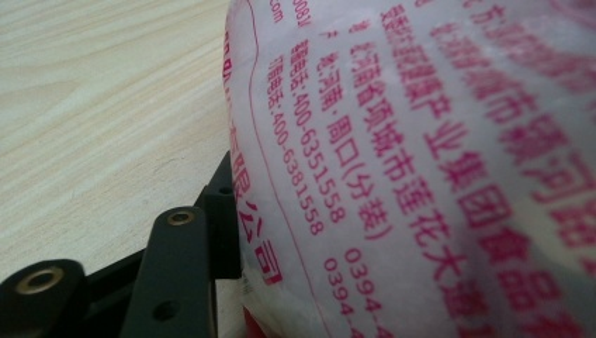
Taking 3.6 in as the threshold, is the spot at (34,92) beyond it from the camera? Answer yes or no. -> Yes.
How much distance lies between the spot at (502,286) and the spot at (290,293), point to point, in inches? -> Approx. 1.5 in.
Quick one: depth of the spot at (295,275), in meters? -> Approx. 0.064 m.
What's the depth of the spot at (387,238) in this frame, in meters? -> Approx. 0.053 m.
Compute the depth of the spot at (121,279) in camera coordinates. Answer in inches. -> Approx. 2.7 in.
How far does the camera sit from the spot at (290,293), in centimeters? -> Approx. 6.5 cm.
